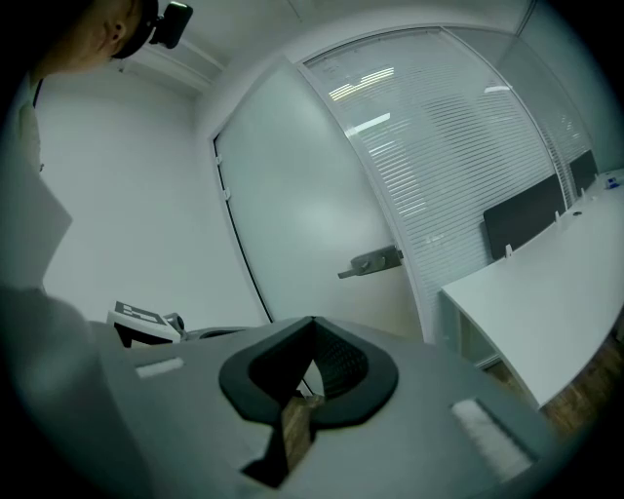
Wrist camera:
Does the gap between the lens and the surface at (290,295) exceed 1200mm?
Nope.
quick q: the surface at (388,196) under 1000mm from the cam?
Yep.
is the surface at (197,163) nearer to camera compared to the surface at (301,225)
Nope.
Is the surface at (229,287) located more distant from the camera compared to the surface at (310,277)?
Yep.
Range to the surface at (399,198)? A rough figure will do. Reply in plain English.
I'd estimate 562mm.
